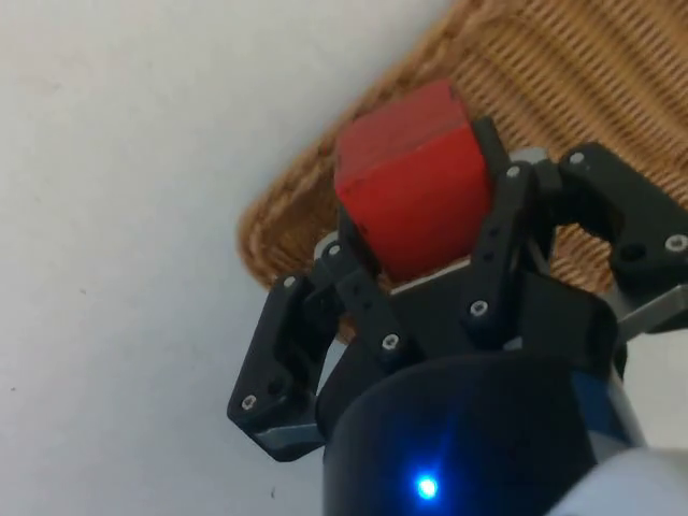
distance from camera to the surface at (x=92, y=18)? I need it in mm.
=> Roughly 321 mm.
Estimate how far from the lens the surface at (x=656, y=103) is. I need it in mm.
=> I'd say 341 mm.
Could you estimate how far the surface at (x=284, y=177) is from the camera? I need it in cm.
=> Roughly 30.5 cm from the viewpoint.
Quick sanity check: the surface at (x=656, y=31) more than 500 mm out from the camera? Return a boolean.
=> false
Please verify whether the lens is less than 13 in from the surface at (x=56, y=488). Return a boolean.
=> false
